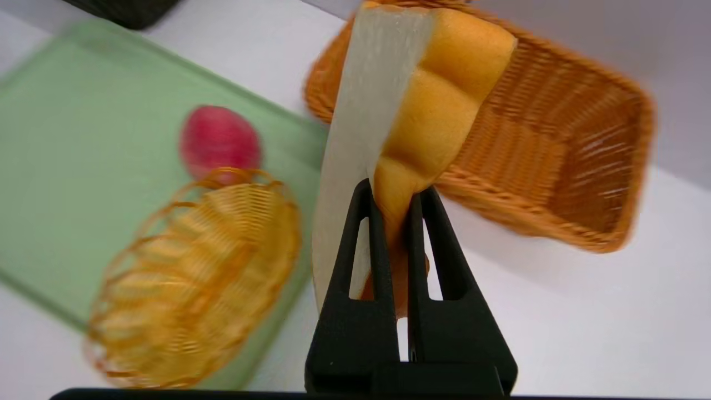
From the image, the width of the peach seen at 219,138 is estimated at 64 millimeters.
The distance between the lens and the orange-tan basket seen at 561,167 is 390 millimeters.
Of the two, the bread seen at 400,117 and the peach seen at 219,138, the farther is the peach.
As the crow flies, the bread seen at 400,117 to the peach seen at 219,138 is 244 millimeters.
